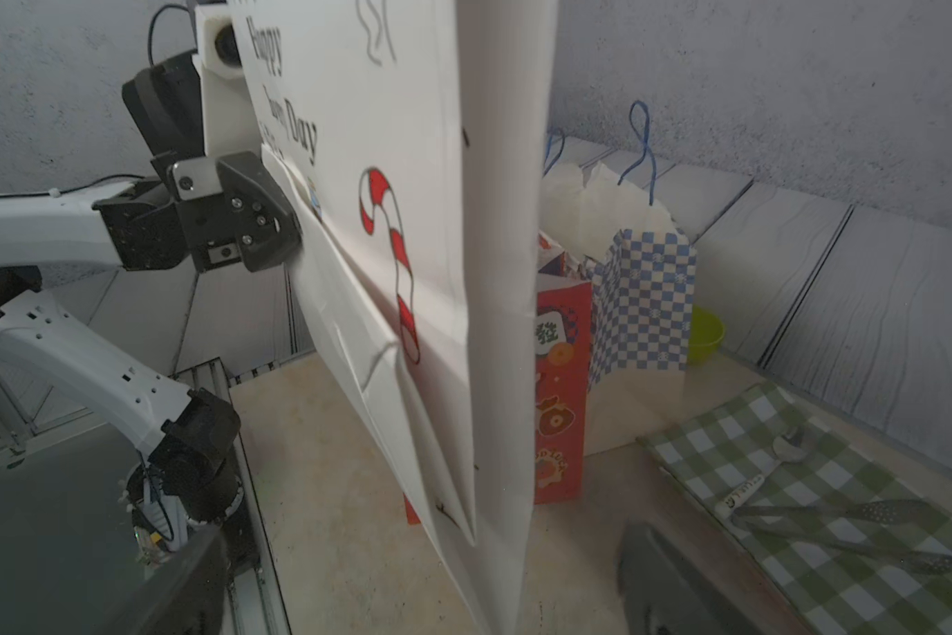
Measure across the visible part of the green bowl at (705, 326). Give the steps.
True span ≈ 7.6 cm
Edge pixels: (704, 361), (709, 311)
Apparent span = √((709 - 704)² + (361 - 311)²) = 50 px
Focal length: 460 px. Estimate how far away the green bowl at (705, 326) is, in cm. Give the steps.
Distance from the camera = focal length · true span / apparent span = 460 · 7.6 / 50 = 69.9 cm
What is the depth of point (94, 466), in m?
0.632
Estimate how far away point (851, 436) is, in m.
0.544
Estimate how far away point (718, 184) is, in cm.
68.9
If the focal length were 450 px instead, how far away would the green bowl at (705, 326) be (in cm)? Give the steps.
Distance from the camera = focal length · true span / apparent span = 450 · 7.6 / 50 = 68.4 cm
